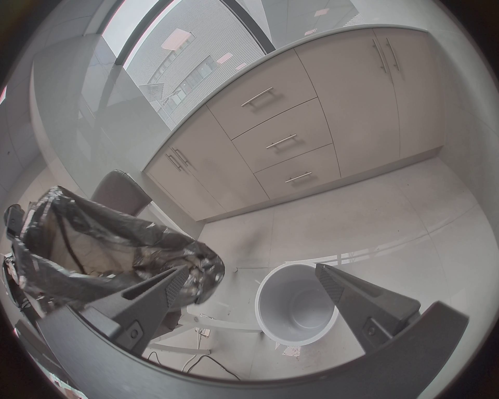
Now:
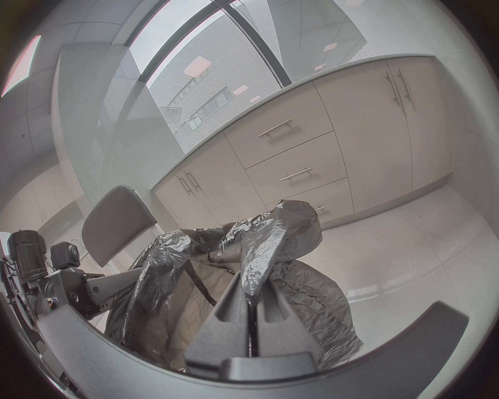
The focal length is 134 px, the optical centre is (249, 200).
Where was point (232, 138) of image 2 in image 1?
[216, 110]
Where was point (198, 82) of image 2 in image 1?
[178, 54]
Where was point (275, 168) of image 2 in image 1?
[261, 137]
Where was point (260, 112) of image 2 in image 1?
[242, 82]
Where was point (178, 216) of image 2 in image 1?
[172, 193]
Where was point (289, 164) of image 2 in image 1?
[274, 132]
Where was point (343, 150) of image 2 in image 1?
[328, 117]
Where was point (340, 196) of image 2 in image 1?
[326, 162]
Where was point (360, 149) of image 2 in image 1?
[345, 116]
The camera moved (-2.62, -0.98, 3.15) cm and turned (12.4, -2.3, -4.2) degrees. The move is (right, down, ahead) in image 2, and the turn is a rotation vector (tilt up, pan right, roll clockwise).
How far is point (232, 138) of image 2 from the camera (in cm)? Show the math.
Same point in image 1: (216, 110)
Lens distortion: too large to triangulate
Depth ≈ 59.8 cm
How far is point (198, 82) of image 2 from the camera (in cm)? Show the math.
Same point in image 1: (178, 54)
Lens distortion: too large to triangulate
Depth ≈ 96.4 cm
